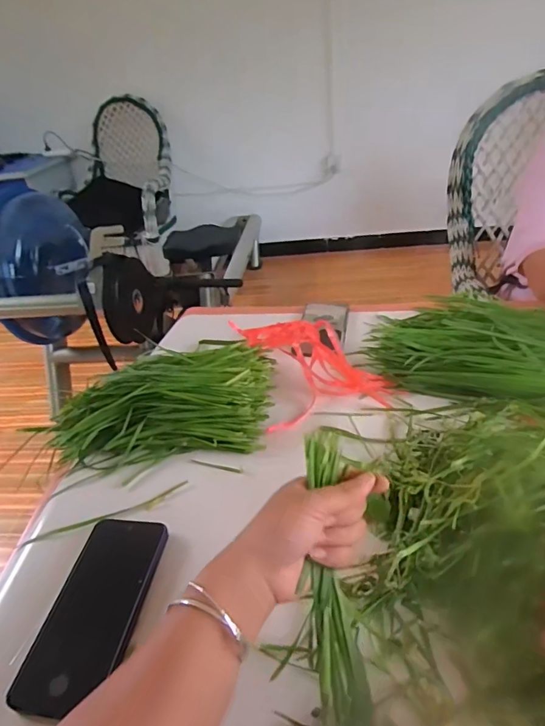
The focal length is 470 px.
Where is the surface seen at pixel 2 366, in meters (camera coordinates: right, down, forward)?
(-1.068, 0.016, 1.847)

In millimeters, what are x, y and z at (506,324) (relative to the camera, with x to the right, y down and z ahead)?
(309, -51, 614)

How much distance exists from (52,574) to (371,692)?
294 mm

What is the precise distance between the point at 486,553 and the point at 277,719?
0.202m

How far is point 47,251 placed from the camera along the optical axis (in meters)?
1.475

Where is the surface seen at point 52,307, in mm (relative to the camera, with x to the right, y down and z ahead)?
(-682, -171, 1446)

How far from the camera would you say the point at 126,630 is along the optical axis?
38.3 centimetres

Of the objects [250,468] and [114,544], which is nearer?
[114,544]

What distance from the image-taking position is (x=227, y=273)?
7.620 ft

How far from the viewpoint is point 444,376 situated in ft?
1.973

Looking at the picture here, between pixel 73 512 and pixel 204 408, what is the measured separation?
0.600ft

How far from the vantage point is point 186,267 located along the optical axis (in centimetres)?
279.2

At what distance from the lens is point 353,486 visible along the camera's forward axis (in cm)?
35.2

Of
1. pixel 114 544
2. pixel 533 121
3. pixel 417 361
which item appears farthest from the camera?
pixel 533 121

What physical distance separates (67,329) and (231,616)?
5.028 ft

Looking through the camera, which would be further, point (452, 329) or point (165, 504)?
point (452, 329)

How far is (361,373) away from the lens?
2.125 ft

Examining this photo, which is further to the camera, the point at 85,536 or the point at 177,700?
the point at 85,536

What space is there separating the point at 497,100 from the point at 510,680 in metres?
1.275

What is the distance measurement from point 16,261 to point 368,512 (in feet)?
4.348

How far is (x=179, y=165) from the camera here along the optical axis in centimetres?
267.2

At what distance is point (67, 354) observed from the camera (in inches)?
66.65

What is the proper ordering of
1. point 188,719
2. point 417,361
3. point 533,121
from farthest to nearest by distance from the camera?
point 533,121 > point 417,361 > point 188,719
